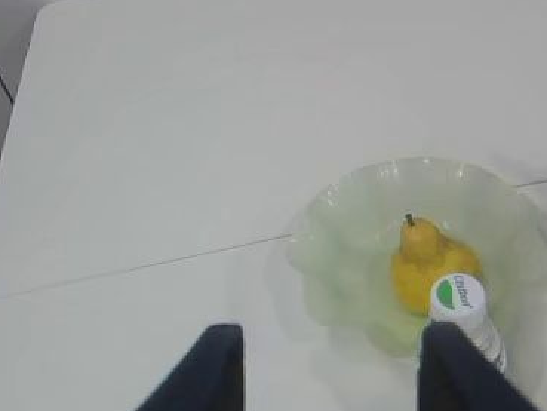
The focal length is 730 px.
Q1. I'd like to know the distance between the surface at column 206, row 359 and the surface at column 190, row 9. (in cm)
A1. 102.8 centimetres

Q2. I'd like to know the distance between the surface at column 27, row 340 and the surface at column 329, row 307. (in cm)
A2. 28.6 centimetres

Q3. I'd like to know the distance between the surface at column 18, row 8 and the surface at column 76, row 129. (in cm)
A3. 36.7 centimetres

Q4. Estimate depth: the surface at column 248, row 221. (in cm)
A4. 74.3 centimetres

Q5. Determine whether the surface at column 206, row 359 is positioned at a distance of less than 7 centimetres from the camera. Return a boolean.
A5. False

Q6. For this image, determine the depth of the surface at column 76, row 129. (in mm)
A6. 914 millimetres

